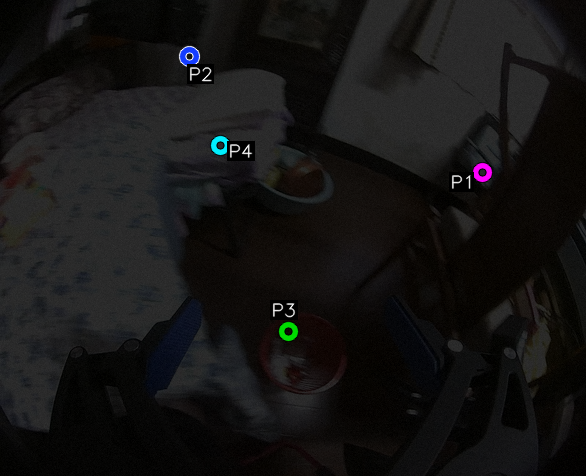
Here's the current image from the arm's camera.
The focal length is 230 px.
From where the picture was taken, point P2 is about 35 inches away.
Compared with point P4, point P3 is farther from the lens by 5 inches.
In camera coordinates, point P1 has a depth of 41 inches.
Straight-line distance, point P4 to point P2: 40 inches.
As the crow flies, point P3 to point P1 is 58 inches.
